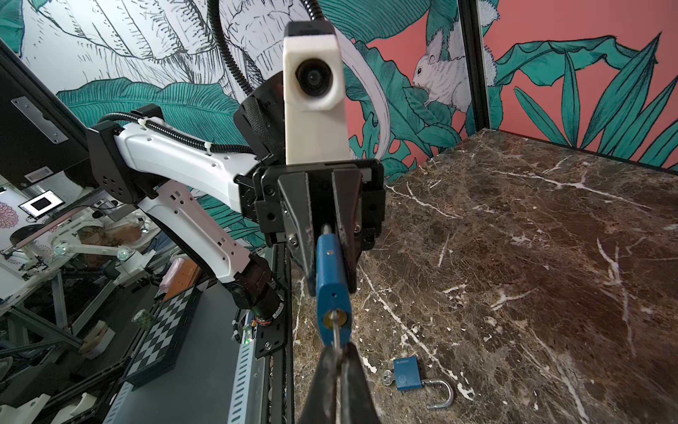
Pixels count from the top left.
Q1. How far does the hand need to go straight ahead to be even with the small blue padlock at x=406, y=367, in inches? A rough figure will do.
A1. 6 in.

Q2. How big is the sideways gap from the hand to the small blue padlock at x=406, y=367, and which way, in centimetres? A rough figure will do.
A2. 10 cm right.

